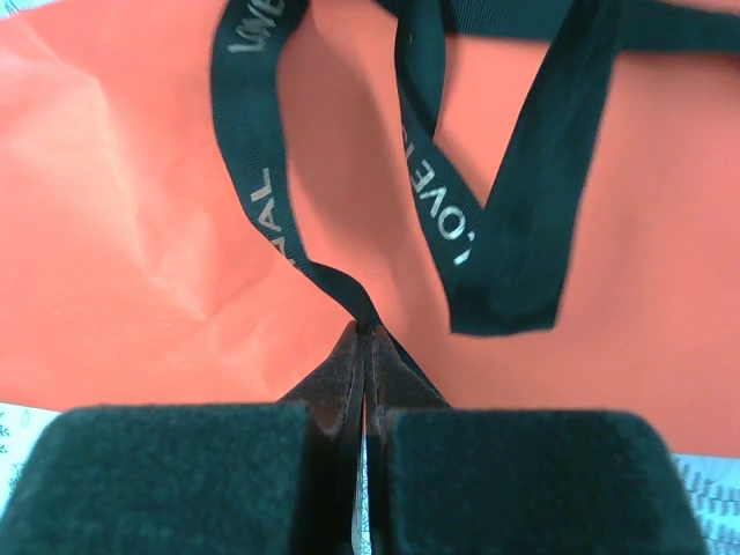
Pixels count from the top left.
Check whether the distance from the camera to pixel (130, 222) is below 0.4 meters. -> Yes.
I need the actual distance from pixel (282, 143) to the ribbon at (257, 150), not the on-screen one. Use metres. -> About 0.010 meters.
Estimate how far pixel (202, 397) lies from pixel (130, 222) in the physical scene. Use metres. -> About 0.074 meters.
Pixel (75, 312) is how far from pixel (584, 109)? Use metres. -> About 0.210 meters.
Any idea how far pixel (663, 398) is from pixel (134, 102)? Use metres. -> About 0.226 meters.
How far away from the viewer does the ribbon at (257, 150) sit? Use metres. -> About 0.157 meters.
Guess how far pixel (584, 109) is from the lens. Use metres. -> About 0.161 meters.
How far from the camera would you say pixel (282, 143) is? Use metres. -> About 0.162 meters.
